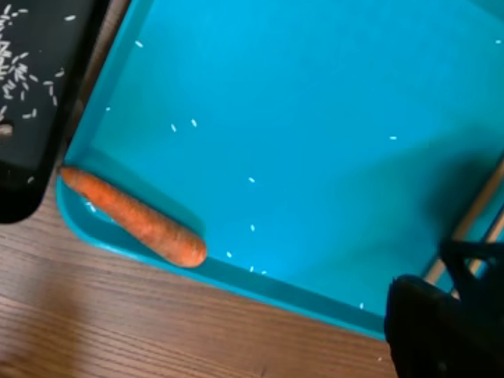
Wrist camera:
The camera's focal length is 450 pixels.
pointing line of jaws within 1.8 inches of the teal plastic tray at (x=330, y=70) -> nope
Project the fingertip-to-teal plastic tray vector onto the approach axis: how long is it in inches? Leave out the unit. -> 10.2
